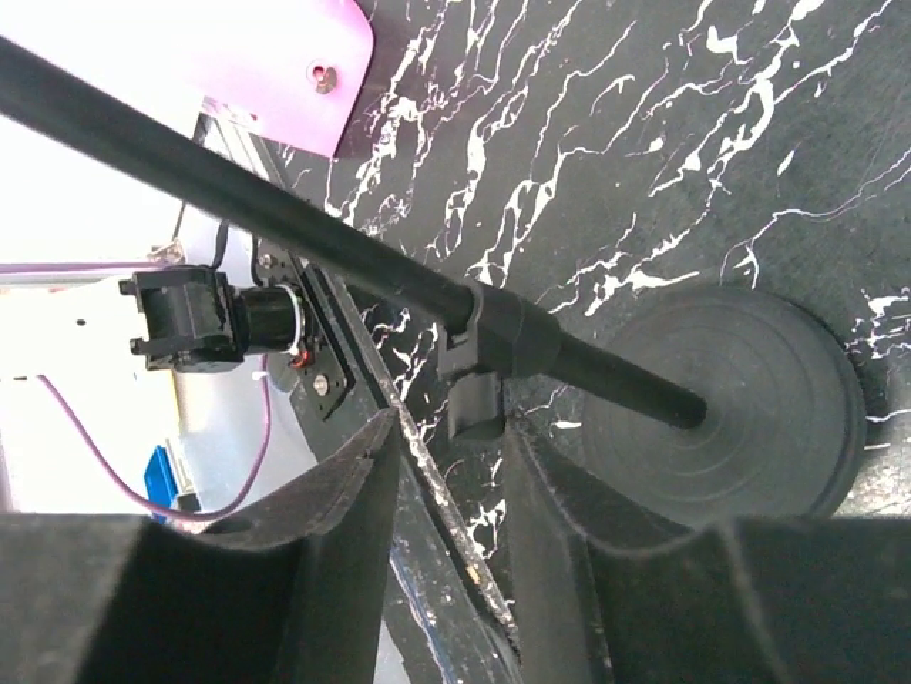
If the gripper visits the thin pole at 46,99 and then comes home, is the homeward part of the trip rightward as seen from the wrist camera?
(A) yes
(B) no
(A)

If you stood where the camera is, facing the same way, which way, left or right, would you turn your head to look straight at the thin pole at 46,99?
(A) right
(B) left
(B)

